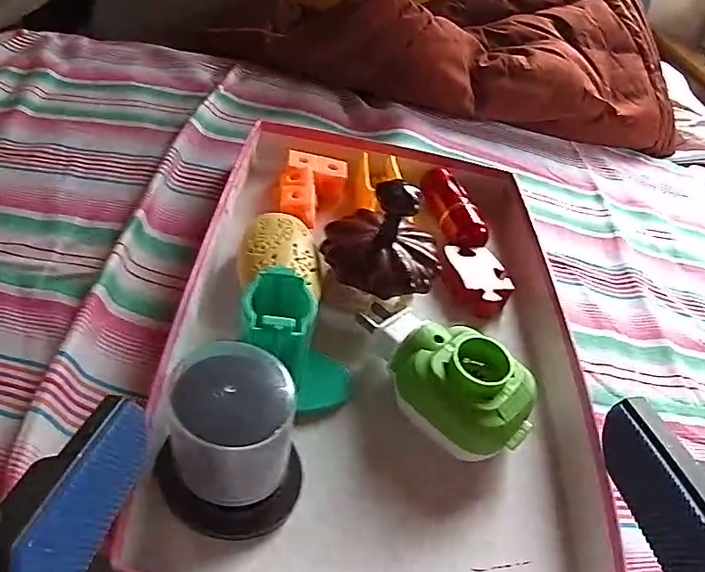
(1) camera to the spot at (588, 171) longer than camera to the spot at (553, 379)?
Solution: yes
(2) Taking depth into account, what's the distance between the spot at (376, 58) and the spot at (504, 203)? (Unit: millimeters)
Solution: 188 mm
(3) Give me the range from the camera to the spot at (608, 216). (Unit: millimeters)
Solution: 441 mm
